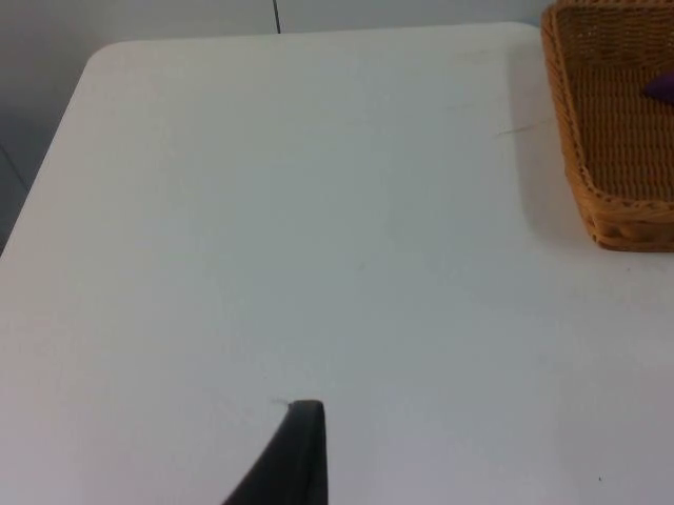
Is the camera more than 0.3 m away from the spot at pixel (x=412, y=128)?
yes

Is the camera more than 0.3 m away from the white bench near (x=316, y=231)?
yes

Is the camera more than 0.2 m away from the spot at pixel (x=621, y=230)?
yes

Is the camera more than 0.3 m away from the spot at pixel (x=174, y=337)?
yes

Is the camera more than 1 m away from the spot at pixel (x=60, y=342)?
no

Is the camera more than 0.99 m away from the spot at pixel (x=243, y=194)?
no

